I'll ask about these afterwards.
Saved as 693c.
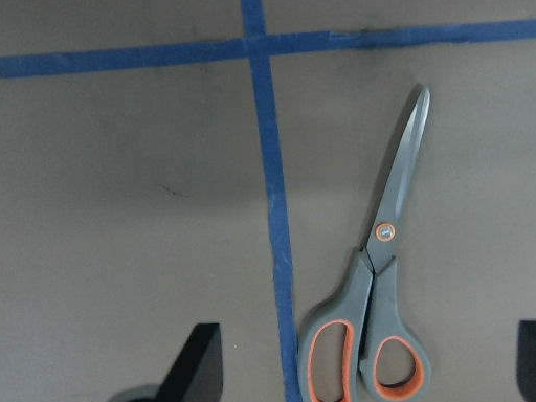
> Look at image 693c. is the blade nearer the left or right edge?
Right
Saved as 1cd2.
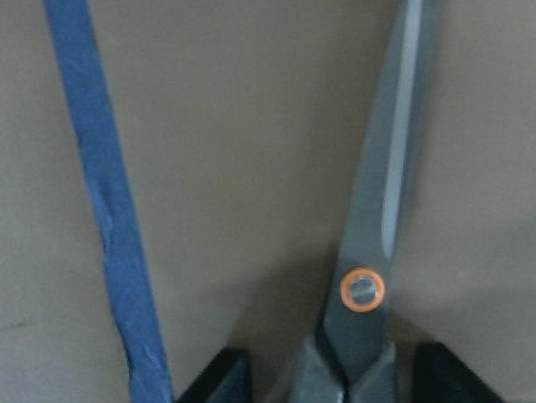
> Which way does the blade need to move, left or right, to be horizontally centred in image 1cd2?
Left
